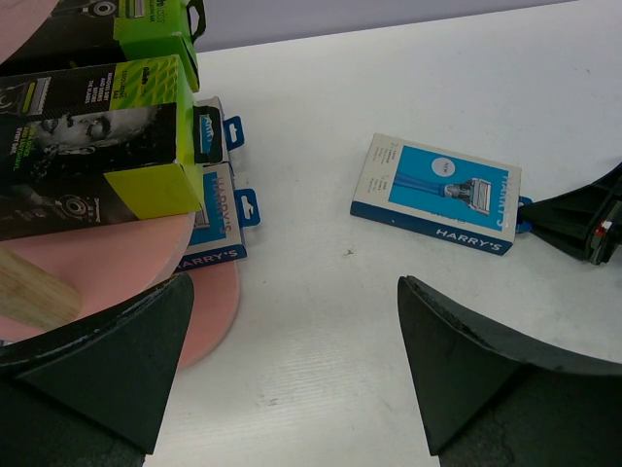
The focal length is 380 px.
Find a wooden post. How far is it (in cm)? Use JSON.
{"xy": [35, 299], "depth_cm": 20.0}
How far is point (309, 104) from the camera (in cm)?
57.9
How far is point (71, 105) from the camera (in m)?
0.240
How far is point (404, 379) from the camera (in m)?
0.394
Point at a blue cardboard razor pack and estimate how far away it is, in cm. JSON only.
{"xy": [452, 197], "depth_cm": 45.3}
